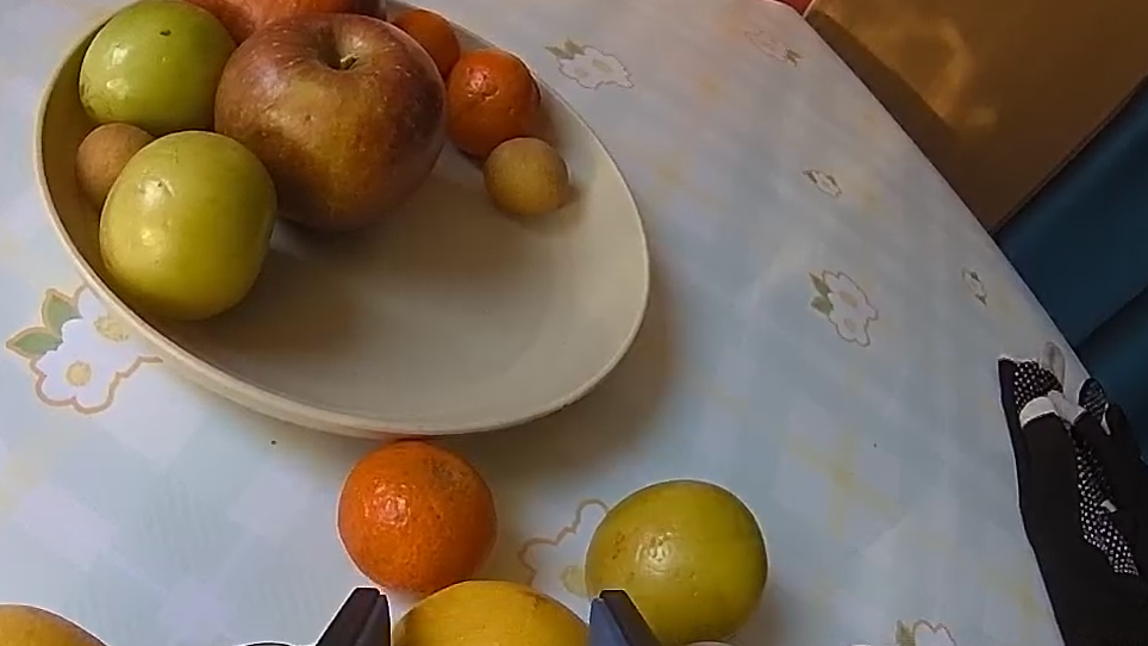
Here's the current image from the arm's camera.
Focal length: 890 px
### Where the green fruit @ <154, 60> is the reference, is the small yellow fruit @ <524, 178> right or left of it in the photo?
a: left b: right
b: right

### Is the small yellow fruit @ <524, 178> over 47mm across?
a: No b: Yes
a: No

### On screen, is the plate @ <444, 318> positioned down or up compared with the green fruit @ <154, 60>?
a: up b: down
b: down

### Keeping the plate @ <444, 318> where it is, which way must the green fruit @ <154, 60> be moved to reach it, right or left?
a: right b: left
a: right

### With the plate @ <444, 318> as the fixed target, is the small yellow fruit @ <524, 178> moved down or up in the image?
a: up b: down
b: down

